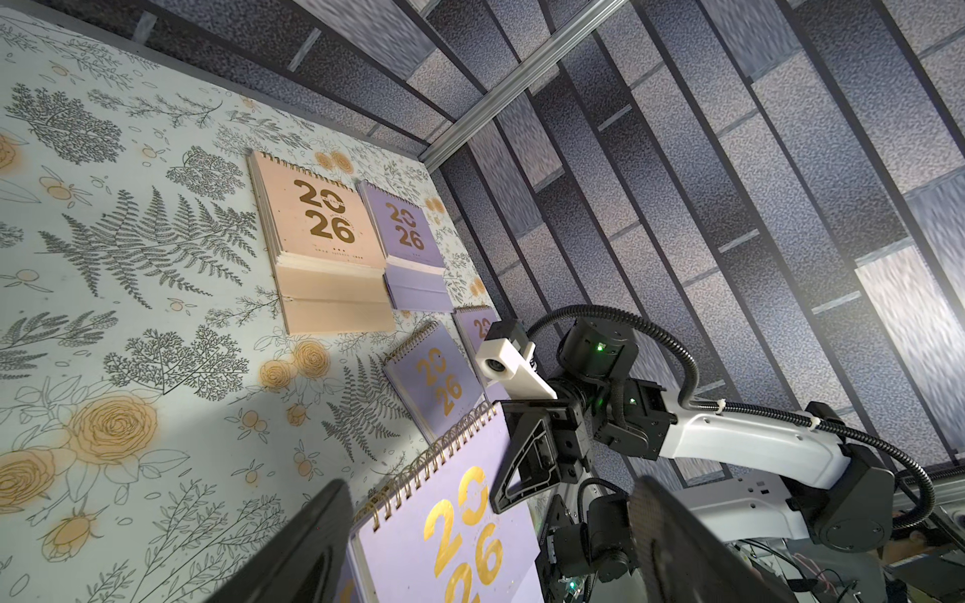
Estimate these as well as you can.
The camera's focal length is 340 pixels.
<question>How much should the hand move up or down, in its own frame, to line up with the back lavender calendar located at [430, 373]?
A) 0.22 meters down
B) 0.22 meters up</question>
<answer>A)</answer>
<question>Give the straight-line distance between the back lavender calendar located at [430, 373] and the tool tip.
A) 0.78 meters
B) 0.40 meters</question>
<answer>B)</answer>
